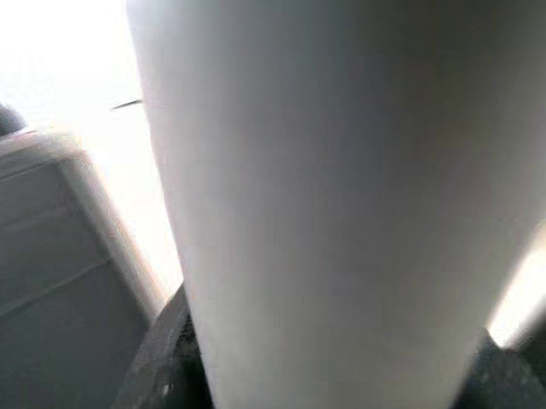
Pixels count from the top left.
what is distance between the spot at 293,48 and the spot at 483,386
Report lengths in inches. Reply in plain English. The spot at 483,386 lies at a distance from the spot at 293,48 of about 3 inches.
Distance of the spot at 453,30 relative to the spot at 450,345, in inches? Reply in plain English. The segment joining the spot at 450,345 and the spot at 453,30 has a length of 2 inches.
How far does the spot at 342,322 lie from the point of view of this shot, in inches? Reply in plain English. From where the picture was taken, the spot at 342,322 is about 2 inches away.
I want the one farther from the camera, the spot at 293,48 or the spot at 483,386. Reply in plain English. In terms of distance to the camera, between the spot at 293,48 and the spot at 483,386 the larger belongs to the spot at 483,386.
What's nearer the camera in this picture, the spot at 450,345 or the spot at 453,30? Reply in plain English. In this photo, of the spot at 450,345 and the spot at 453,30, the one closer to the camera is the spot at 453,30.
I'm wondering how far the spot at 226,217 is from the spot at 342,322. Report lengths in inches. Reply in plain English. From the spot at 342,322 to the spot at 226,217 it is 1 inch.
